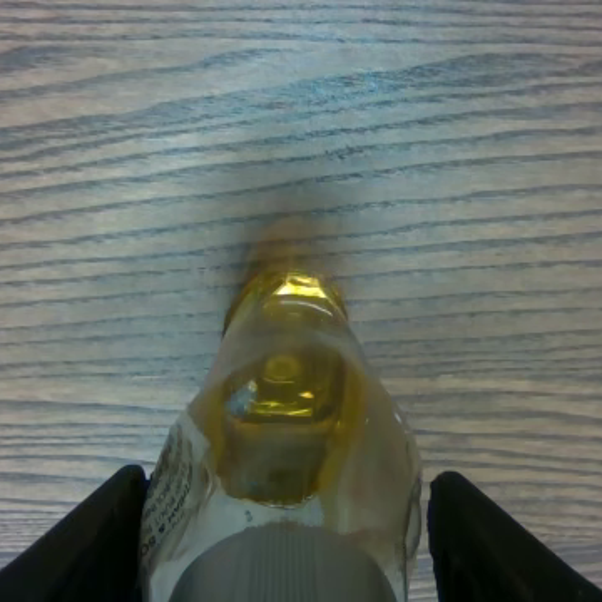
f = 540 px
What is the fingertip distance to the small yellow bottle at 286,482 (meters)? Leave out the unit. 0.025
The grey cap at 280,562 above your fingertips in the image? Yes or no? No.
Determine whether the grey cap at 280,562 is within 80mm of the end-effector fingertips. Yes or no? Yes.
